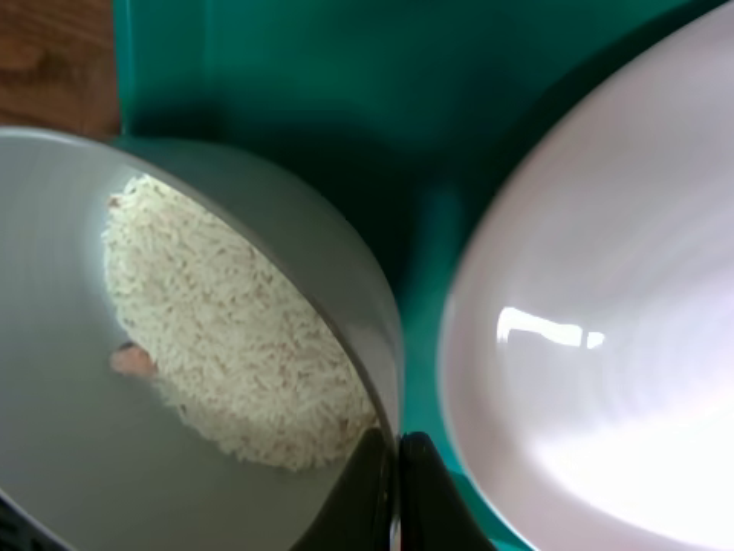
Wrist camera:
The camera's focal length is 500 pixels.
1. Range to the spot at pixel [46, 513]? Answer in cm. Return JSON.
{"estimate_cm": 12.9}
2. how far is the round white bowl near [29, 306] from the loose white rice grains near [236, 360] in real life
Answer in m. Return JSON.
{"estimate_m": 0.053}
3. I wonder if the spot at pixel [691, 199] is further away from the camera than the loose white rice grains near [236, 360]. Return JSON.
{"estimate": false}
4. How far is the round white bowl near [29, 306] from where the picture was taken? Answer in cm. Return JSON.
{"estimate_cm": 13.1}
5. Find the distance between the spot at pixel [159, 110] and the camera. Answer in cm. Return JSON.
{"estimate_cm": 13.7}
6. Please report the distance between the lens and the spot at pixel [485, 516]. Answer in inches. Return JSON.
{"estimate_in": 6.7}
